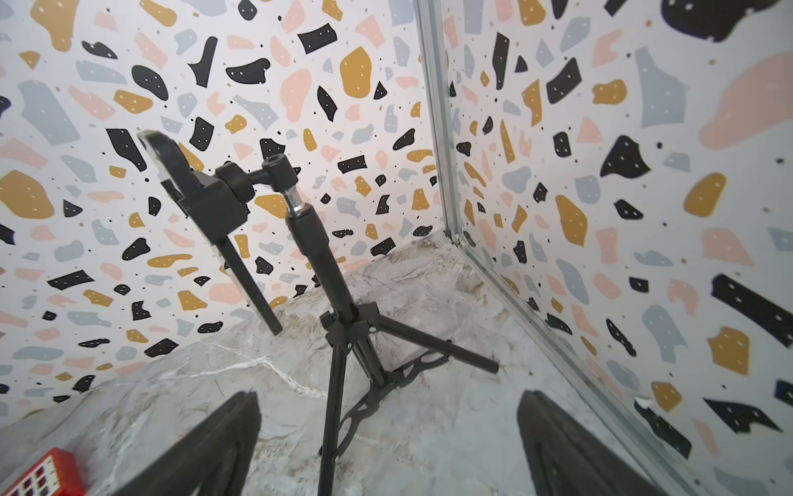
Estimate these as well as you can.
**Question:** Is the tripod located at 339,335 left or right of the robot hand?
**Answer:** left

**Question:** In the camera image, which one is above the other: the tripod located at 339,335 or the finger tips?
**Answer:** the tripod located at 339,335

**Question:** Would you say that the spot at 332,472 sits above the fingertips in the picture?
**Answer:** no

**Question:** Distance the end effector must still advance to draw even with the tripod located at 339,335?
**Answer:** 158mm

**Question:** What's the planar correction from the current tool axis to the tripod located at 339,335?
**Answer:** 56mm left and 119mm down

